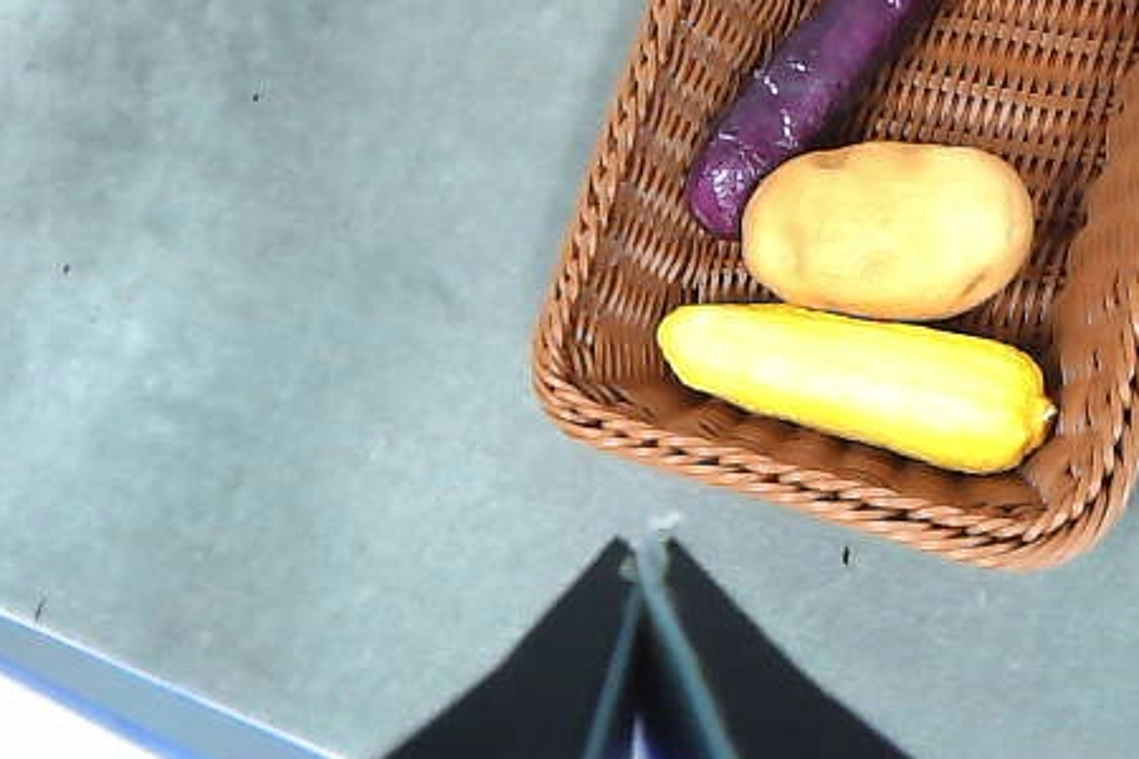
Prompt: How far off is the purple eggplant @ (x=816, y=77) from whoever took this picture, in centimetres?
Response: about 39.2 centimetres

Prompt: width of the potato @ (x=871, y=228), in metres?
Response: about 0.055 metres

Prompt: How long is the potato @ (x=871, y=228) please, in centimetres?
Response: about 9.0 centimetres

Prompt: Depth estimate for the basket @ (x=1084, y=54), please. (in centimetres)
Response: about 41.3 centimetres

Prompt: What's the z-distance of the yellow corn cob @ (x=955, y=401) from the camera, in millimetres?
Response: about 352 millimetres

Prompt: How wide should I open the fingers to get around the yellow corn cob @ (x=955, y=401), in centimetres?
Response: about 3.8 centimetres

